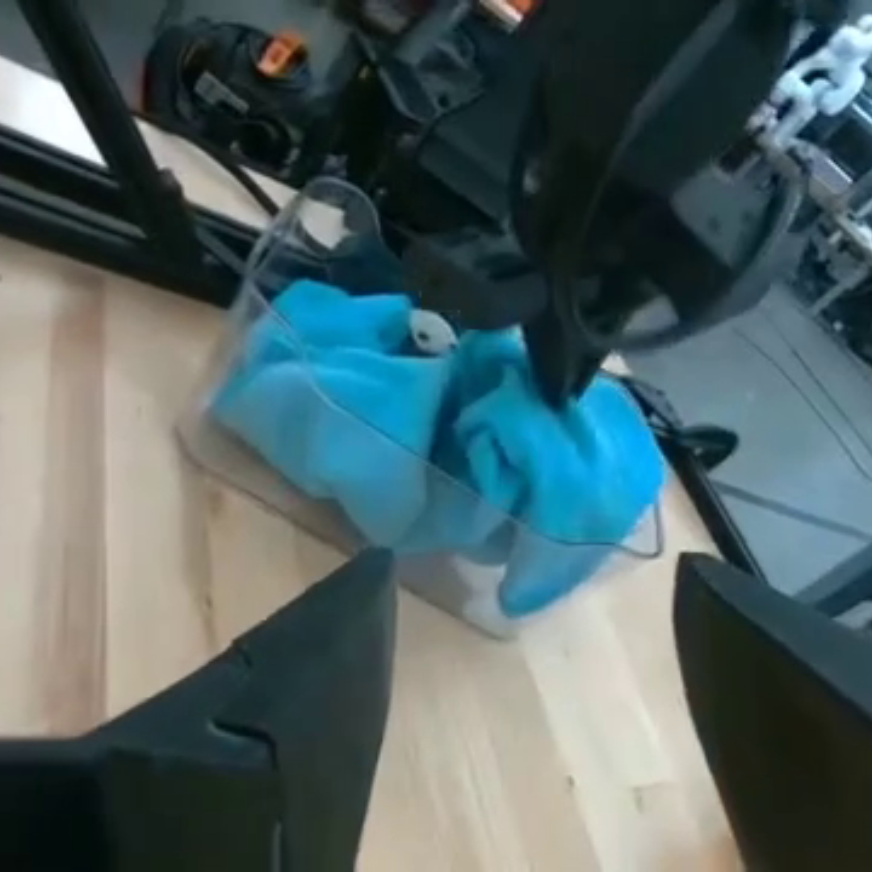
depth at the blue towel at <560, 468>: 395mm
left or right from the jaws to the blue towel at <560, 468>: Right
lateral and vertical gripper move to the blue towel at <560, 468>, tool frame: 36mm right; 97mm down
